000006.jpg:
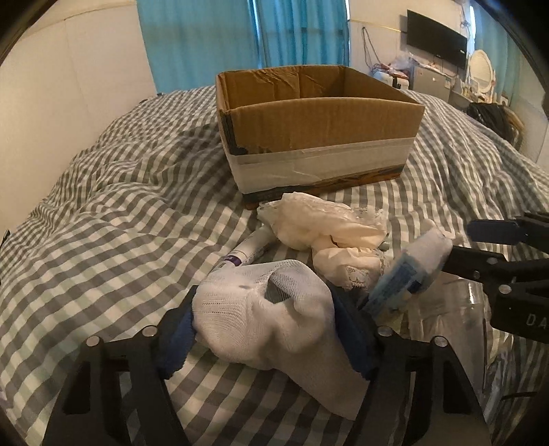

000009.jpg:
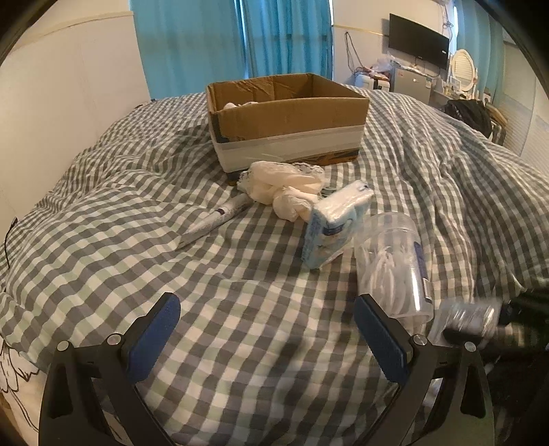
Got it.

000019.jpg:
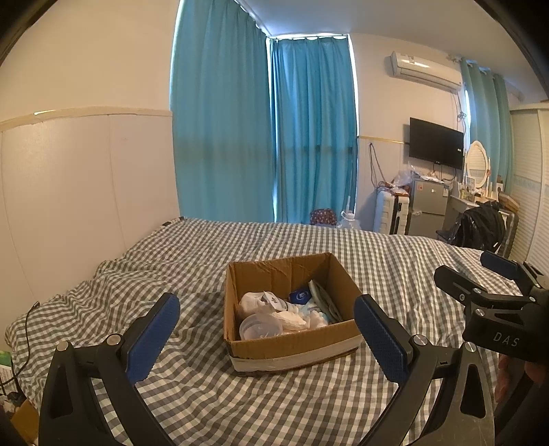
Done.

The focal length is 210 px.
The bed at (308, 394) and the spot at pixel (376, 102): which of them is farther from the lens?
the spot at pixel (376, 102)
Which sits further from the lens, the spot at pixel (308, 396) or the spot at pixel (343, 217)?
the spot at pixel (343, 217)
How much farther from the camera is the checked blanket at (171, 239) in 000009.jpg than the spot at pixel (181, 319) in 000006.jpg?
11.8 centimeters
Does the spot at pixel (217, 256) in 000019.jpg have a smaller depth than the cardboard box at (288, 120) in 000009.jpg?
no
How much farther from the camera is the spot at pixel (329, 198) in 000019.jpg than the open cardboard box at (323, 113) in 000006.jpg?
222.7 centimeters
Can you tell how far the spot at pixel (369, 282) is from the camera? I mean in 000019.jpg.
47.2 centimeters
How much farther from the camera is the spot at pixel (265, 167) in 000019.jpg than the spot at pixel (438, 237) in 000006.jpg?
198.0 centimeters
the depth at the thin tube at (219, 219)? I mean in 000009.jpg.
21.5 centimeters
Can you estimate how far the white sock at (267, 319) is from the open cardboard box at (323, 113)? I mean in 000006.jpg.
15.3 centimeters
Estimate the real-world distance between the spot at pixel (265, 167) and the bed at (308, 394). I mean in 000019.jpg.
204.1 centimeters
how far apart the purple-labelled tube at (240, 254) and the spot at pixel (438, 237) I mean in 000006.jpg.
13.6 centimeters
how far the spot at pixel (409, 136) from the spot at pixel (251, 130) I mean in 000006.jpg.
18.0 centimeters
